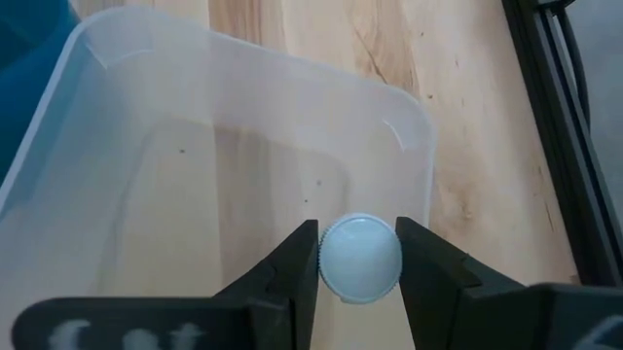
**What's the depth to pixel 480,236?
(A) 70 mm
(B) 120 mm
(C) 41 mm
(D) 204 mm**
(D) 204 mm

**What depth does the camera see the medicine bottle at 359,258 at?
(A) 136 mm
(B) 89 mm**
(B) 89 mm

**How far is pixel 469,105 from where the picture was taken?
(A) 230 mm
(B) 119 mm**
(A) 230 mm

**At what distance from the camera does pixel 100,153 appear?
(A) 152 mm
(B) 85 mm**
(A) 152 mm

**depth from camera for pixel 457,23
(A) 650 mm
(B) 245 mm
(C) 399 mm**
(B) 245 mm

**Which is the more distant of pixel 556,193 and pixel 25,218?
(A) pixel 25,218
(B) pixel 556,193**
(B) pixel 556,193

